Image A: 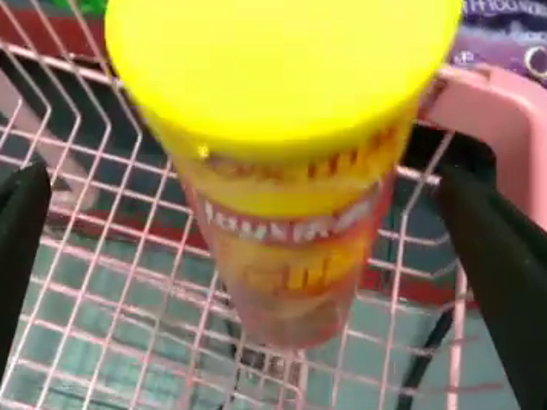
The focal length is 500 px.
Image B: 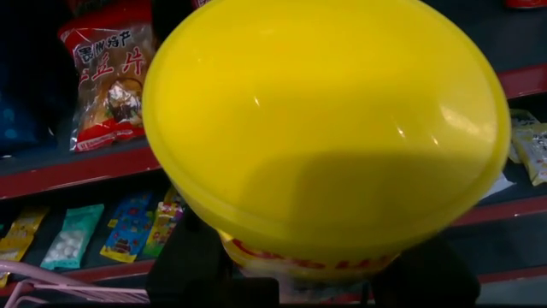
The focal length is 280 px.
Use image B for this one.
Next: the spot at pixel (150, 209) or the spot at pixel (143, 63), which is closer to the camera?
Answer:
Between the spot at pixel (150, 209) and the spot at pixel (143, 63), the one more in the foreground is the spot at pixel (143, 63).
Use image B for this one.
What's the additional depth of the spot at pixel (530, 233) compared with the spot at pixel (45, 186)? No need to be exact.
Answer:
The extra depth of the spot at pixel (530, 233) over the spot at pixel (45, 186) is 20 inches.
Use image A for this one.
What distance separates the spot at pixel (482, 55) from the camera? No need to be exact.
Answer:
In camera coordinates, the spot at pixel (482, 55) has a depth of 19 inches.
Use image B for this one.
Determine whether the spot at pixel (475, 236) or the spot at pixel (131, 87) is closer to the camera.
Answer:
Depth-wise, of the spot at pixel (475, 236) and the spot at pixel (131, 87), the nearer is the spot at pixel (131, 87).
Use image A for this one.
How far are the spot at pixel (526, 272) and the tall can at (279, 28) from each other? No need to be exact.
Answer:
The distance from the spot at pixel (526, 272) to the tall can at (279, 28) is 3 inches.
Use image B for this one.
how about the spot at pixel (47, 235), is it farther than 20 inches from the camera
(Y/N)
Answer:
Y
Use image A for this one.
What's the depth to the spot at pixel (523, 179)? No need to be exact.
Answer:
The spot at pixel (523, 179) has a depth from the camera of 8 inches.
